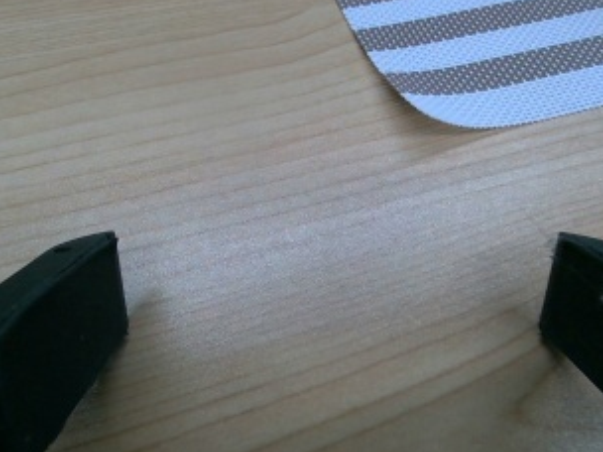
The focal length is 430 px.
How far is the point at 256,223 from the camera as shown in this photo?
4.27 inches

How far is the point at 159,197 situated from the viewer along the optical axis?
111 millimetres

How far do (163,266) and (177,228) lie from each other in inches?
0.40

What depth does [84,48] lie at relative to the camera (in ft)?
0.436

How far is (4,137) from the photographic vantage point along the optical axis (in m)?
0.118

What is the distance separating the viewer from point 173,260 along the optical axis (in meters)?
0.103

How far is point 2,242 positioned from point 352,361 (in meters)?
0.089

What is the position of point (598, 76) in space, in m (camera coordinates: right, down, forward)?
(0.090, -0.045, 0.132)

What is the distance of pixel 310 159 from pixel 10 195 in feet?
0.260

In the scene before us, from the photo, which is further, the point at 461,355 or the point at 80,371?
the point at 461,355

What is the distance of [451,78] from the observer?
0.129 m

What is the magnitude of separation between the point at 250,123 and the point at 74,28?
2.79 inches

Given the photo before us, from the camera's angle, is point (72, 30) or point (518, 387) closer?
point (518, 387)

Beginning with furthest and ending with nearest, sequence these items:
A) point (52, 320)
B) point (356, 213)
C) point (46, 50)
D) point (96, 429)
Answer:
point (46, 50), point (356, 213), point (96, 429), point (52, 320)

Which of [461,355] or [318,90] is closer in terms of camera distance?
[461,355]

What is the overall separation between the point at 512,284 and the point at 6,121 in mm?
142

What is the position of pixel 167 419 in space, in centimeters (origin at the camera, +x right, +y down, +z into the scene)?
(-2.8, 4.0, 8.8)

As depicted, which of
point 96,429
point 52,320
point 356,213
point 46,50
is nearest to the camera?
point 52,320

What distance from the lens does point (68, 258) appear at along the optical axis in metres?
0.071

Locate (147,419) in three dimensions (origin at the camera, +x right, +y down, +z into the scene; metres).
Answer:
(-0.032, 0.040, 0.088)

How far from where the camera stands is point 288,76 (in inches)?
5.10

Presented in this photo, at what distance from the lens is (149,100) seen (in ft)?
0.408

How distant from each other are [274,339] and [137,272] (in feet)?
0.120
